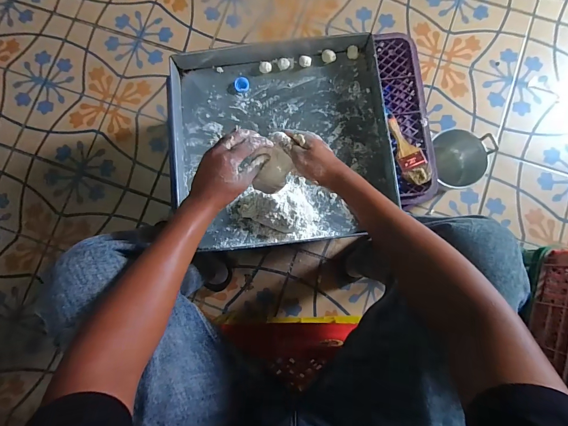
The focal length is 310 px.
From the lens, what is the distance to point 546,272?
0.776 m

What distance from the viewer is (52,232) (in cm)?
96.3

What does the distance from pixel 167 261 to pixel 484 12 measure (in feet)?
4.291

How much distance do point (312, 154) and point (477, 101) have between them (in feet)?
2.821

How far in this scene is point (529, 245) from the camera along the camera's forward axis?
925 mm

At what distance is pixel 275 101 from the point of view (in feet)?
2.368

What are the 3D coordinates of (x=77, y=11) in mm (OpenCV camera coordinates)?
(-711, -695, 1059)

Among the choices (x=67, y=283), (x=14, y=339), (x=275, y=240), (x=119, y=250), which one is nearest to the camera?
(x=67, y=283)

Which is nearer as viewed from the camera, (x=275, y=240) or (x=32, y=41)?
(x=275, y=240)

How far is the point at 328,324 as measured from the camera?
86.7 centimetres

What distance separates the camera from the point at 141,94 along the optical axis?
1.022 meters

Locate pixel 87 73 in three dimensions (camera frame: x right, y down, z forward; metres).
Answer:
(-0.662, -0.470, 1.033)

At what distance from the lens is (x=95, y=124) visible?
100.1cm

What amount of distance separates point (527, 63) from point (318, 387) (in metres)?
1.216

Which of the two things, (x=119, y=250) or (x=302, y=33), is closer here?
(x=119, y=250)

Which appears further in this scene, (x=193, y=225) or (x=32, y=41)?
(x=32, y=41)

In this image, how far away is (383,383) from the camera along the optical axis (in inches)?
17.32

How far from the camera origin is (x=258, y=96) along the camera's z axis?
721mm

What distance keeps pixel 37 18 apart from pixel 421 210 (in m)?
1.444

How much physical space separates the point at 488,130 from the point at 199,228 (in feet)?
3.261

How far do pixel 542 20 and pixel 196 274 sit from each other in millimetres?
1395

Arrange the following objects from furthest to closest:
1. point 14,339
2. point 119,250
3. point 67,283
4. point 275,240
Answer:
point 14,339
point 275,240
point 119,250
point 67,283

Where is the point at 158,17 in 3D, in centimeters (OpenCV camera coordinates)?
(-42.7, -66.5, 104.5)
